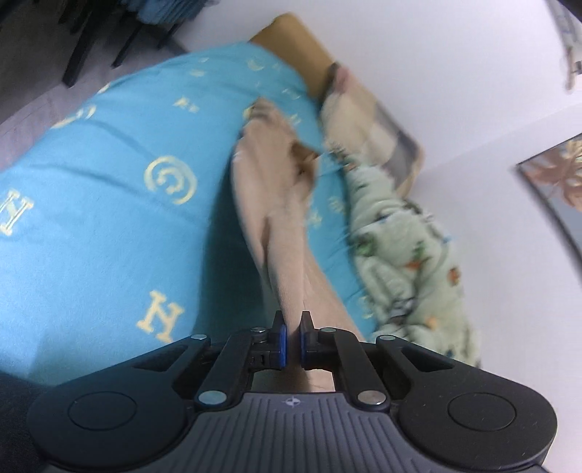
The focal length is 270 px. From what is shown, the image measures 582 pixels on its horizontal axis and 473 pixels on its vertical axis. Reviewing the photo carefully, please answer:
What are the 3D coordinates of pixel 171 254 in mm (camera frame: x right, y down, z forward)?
(-141, 1, 293)

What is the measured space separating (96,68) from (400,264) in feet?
4.126

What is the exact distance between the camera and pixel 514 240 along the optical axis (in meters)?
0.820

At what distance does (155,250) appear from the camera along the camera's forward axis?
10.91 inches

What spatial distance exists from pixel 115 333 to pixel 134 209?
0.464ft

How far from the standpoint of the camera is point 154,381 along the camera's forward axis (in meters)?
0.062

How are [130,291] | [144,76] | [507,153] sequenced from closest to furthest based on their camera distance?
[130,291] < [144,76] < [507,153]

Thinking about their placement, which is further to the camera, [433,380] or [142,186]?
[142,186]

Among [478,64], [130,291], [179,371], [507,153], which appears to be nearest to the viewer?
[179,371]

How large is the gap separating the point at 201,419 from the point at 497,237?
120.7 centimetres

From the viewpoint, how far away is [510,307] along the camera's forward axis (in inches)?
28.16

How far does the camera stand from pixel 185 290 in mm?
292

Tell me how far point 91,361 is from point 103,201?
0.547 ft

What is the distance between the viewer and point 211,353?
0.090m

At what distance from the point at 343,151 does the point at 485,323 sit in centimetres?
82.4

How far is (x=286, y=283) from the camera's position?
0.153 meters

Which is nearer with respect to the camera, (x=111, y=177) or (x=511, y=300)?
(x=111, y=177)

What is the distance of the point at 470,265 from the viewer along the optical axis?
921 mm

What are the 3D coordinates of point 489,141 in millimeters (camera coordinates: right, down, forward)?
(1109, -636, 1143)

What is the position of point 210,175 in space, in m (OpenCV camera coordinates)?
(-0.127, -0.120, 0.391)

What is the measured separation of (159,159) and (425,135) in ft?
4.452

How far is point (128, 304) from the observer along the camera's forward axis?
23.2 centimetres

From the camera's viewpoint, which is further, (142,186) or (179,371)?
(142,186)
